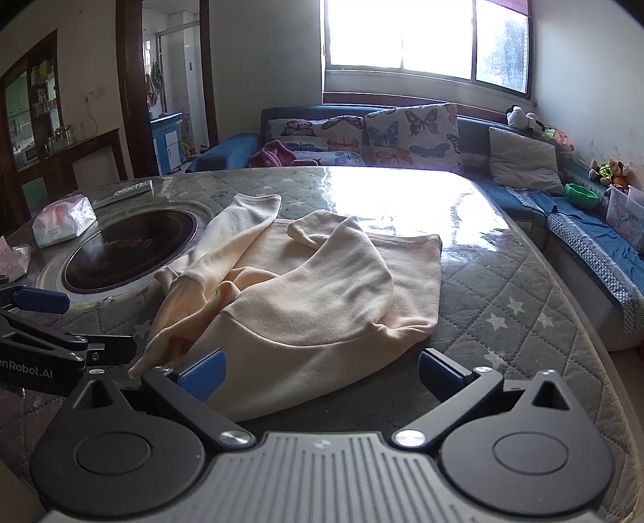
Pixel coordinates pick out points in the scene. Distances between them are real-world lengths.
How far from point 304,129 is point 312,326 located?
1790mm

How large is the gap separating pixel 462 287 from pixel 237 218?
30.6 cm

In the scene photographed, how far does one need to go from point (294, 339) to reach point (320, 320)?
0.091ft

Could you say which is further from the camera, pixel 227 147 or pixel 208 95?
pixel 208 95

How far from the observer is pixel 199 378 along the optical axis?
0.327 ft

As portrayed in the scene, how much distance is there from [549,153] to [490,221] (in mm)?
1976

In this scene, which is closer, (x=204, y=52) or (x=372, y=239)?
(x=372, y=239)

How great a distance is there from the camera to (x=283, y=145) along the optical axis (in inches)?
67.14

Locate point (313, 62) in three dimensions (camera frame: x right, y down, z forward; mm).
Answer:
(-43, -1495, 1679)

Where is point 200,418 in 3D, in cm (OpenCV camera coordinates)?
(-2.9, 3.4, 6.3)

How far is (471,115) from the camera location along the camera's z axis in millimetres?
2068

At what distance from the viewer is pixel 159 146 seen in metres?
2.676

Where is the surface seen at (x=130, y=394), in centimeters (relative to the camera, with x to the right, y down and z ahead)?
(-5.7, 3.5, 7.3)

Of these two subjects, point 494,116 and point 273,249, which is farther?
point 494,116

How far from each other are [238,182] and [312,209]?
219 mm

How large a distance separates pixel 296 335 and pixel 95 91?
293.3 cm

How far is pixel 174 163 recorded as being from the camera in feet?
10.305

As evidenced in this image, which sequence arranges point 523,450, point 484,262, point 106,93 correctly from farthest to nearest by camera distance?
point 106,93 > point 484,262 > point 523,450

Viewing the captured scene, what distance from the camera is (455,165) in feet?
5.597

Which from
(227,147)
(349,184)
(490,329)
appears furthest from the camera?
(227,147)

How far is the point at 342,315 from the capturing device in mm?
242

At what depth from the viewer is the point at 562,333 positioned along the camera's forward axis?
0.765ft

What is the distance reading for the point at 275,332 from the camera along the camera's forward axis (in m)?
0.217
